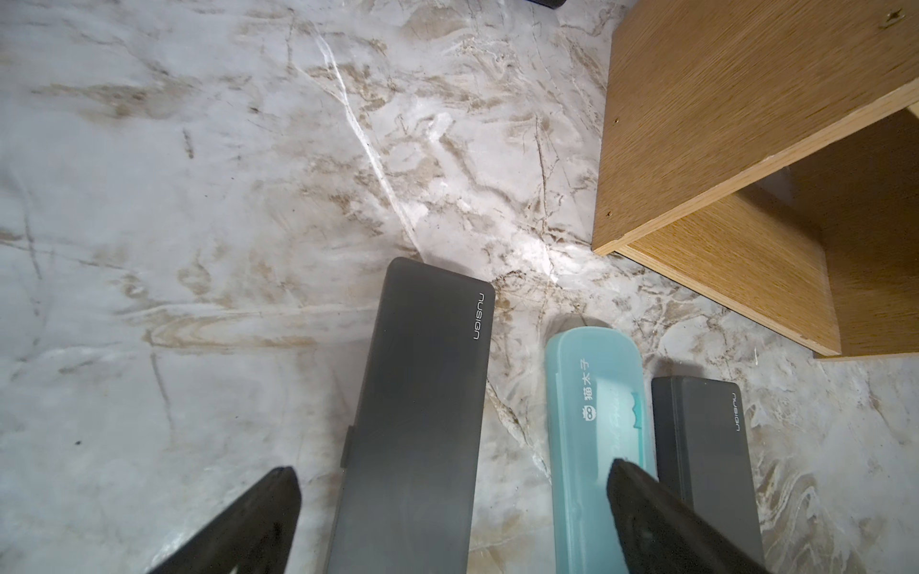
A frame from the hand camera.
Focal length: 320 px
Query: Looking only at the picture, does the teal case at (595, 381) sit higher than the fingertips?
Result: yes
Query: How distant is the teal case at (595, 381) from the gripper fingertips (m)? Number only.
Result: 0.146
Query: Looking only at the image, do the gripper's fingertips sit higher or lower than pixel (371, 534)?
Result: higher
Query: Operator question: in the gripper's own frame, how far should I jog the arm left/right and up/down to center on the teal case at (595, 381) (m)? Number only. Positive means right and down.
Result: [0.092, 0.051]
